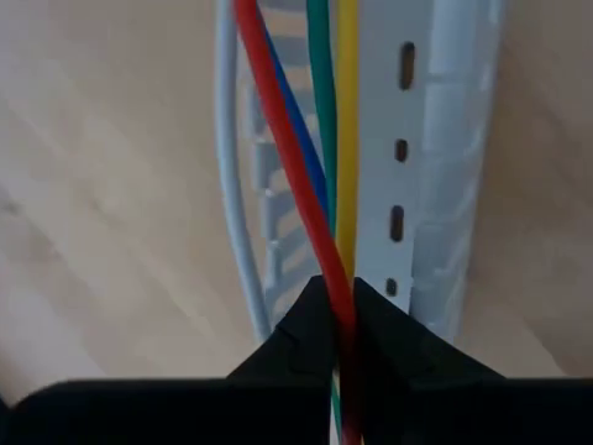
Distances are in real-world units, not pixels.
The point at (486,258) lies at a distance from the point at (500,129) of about 44 mm.
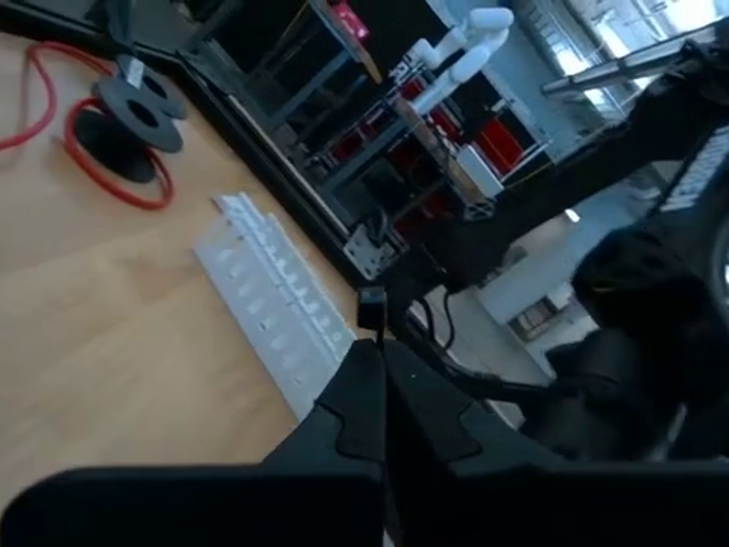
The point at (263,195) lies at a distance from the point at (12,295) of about 359 mm.
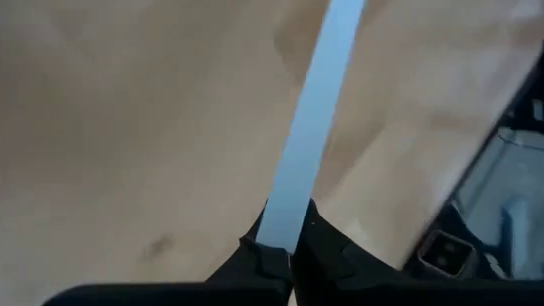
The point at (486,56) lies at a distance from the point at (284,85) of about 300 mm.
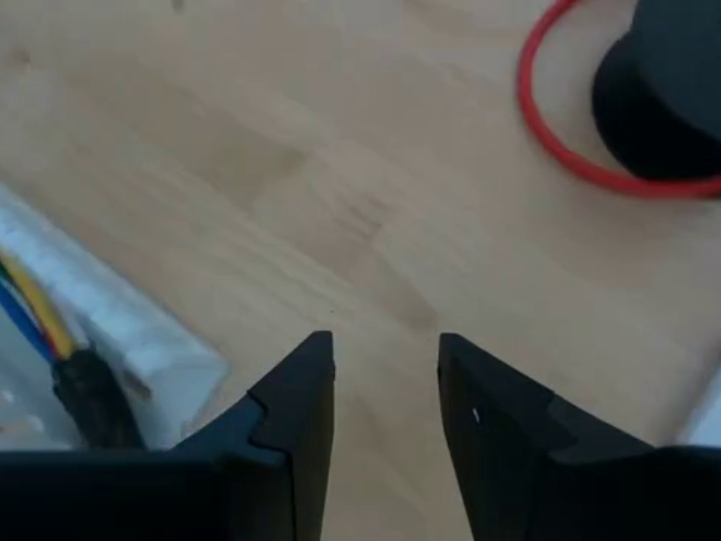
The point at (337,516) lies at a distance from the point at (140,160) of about 149 mm.
